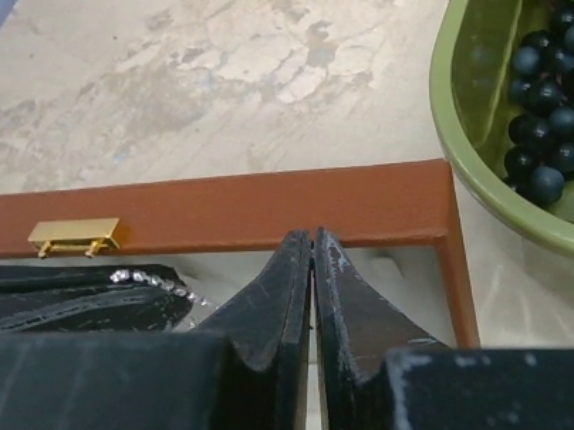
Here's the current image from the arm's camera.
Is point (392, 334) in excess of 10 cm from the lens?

nope

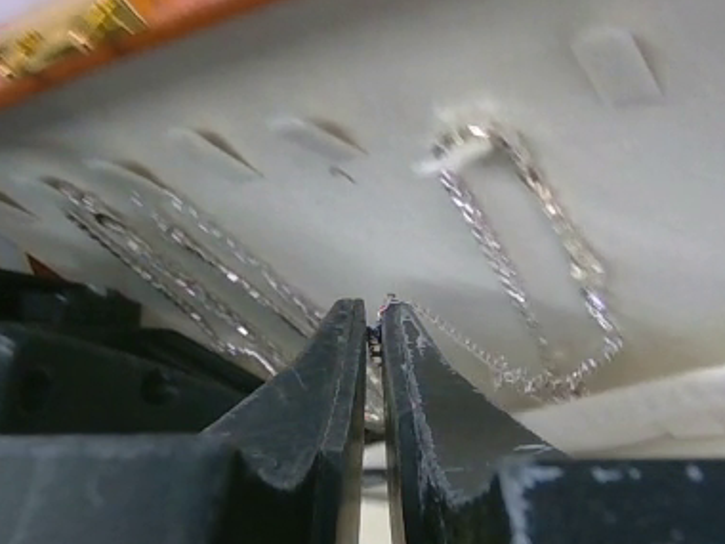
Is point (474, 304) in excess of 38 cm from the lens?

nope

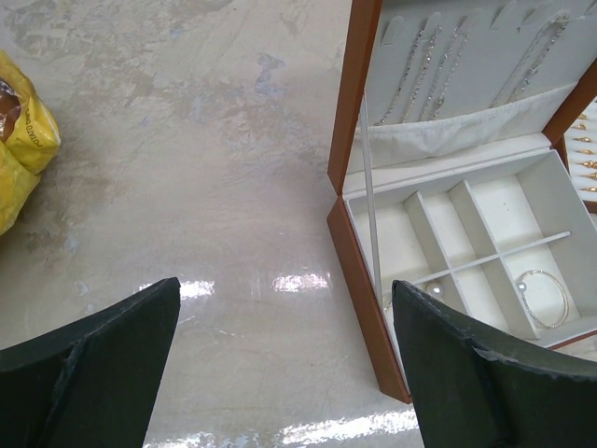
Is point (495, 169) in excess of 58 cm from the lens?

nope

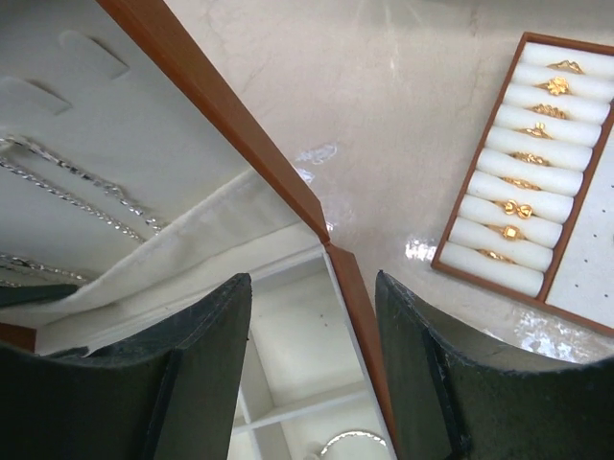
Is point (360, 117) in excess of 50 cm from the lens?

nope

